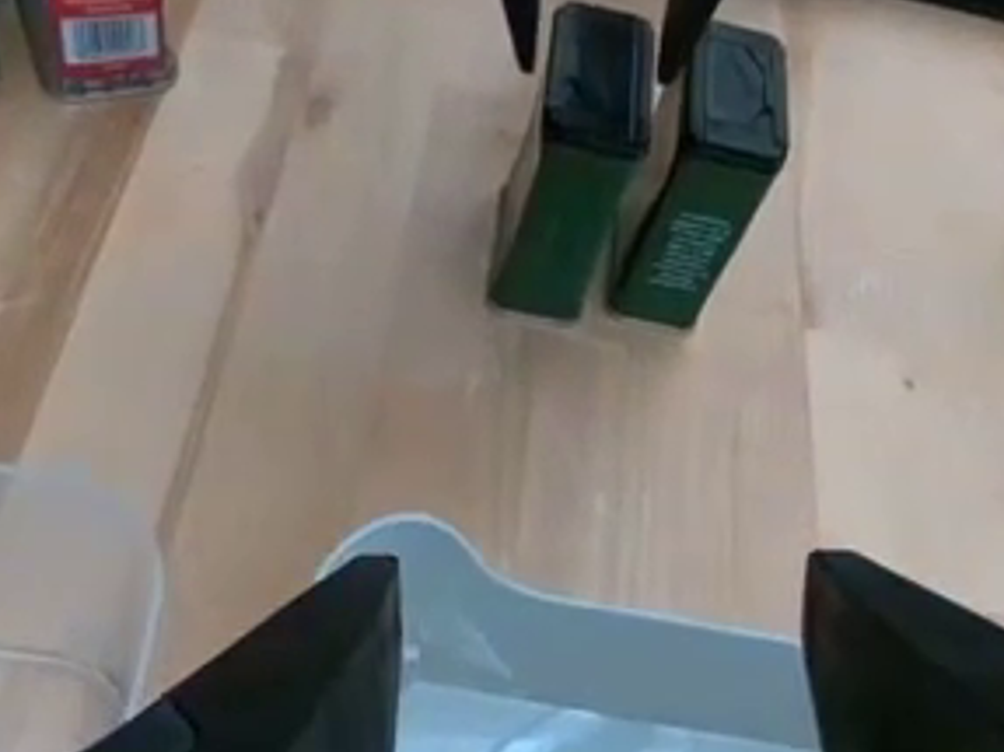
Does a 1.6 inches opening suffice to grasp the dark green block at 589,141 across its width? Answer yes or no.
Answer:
Yes
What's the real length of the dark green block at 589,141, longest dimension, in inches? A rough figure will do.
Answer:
4 inches
